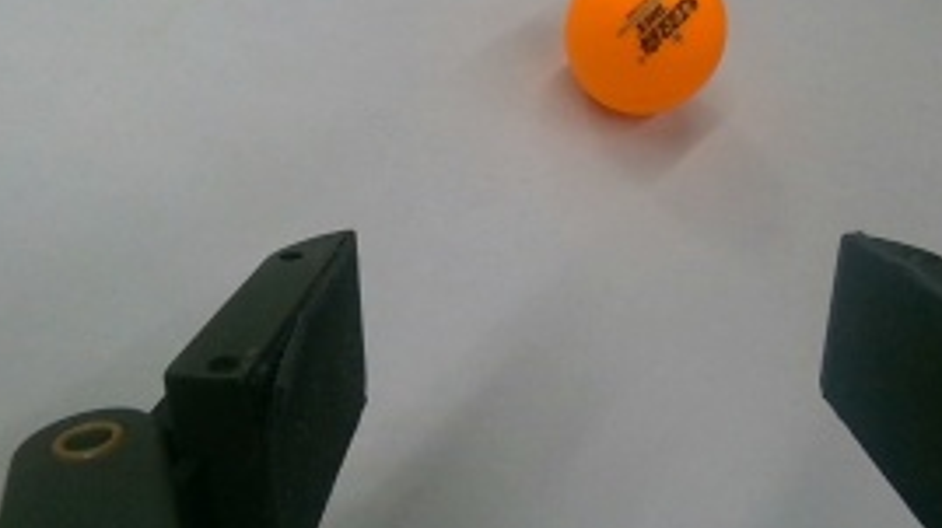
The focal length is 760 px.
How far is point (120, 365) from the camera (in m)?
0.140
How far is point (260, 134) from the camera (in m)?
0.176
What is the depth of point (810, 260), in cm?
18.9
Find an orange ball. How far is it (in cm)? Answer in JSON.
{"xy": [646, 22], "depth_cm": 17.3}
